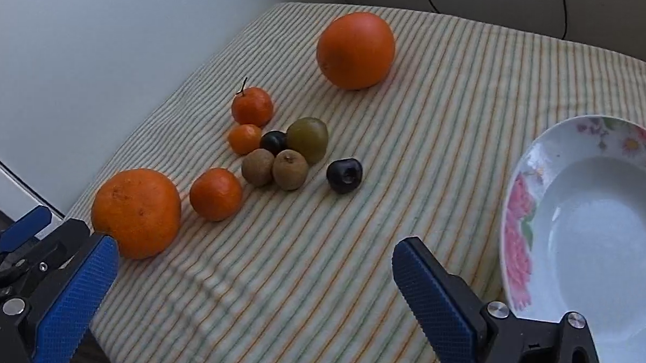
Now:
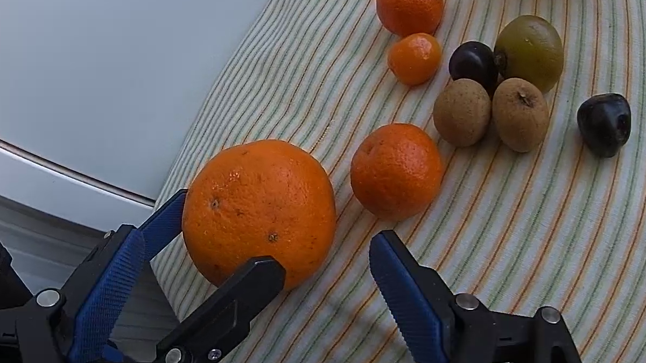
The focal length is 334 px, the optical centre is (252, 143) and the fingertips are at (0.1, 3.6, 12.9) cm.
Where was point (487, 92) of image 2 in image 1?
[274, 156]
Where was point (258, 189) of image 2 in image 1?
[138, 187]
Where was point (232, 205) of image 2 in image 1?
[123, 194]
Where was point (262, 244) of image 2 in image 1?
[135, 216]
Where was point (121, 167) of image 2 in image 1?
[44, 179]
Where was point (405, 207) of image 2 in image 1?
[214, 208]
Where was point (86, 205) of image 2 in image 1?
[3, 192]
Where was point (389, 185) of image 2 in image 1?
[206, 194]
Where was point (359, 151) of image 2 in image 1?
[195, 181]
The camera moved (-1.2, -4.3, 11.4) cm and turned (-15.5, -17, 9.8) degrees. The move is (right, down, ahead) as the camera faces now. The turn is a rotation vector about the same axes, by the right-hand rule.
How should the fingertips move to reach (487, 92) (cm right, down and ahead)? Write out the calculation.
In image 1: (274, 156)
Lens distortion: too large to triangulate
Estimated depth ≈ 11.1 cm
Right of the camera ≈ 9.7 cm
Down from the camera ≈ -2.1 cm
Offset = (right, down, depth) − fingertips = (9.7, -2.1, 11.1) − (0.1, 3.6, 12.9) = (9.6, -5.7, -1.8) cm
If I closed now, would that point be between the fingertips? no
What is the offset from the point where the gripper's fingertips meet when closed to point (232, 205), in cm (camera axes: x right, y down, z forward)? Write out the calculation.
In image 1: (123, 194)
Lens distortion: small
With the camera's turn undone = (123, 194) rotated by (15.5, 17, -9.8) degrees = (231, 114)
Parallax in y = 114 − 205 = -91 px
Pixels from centre = 114 − 143 = -29 px
Depth = (focal length × move down − pixels from centre × move ahead) ÷ parallax = (334 × (-4.3) − (-29) × 11.4) ÷ (-91) = (-1436.2 − (-330.6)) ÷ (-91) = -1105.6 ÷ (-91) = 12.1 cm
Right of the camera = (x − centre x) × depth ÷ focal length = (232 − 252) × 12.1 ÷ 334 = -0.7 cm
Down from the camera = (y − centre y) × depth ÷ focal length = (205 − 143) × 12.1 ÷ 334 = 2.2 cm
Offset = (right, down, depth) − fingertips = (-0.7, 2.2, 12.1) − (0.1, 3.6, 12.9) = (-0.8, -1.4, -0.8) cm
If I closed now, would that point be between the fingertips? maybe
